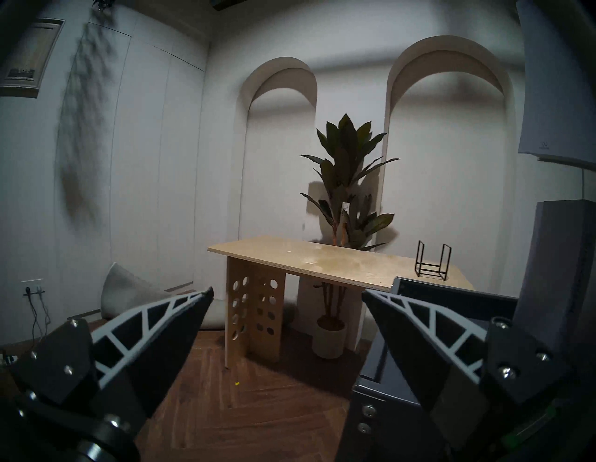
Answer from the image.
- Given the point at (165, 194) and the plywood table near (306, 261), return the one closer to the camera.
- the plywood table near (306, 261)
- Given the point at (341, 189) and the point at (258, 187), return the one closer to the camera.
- the point at (341, 189)
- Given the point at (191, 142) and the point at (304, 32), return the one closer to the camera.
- the point at (304, 32)
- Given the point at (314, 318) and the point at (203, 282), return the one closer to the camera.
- the point at (314, 318)
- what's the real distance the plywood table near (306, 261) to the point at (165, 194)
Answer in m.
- approximately 1.55 meters
